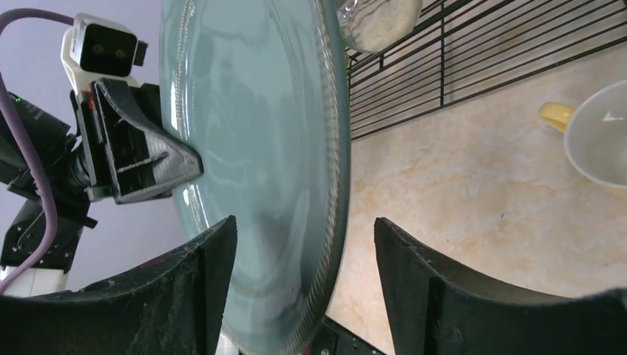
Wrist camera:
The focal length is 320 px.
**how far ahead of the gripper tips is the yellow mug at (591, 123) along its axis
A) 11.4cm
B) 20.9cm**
A

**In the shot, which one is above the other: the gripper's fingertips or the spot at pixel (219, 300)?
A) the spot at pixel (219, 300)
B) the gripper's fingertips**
B

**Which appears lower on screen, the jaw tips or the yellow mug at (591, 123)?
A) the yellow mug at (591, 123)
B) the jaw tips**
B

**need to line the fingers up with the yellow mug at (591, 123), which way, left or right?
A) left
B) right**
B

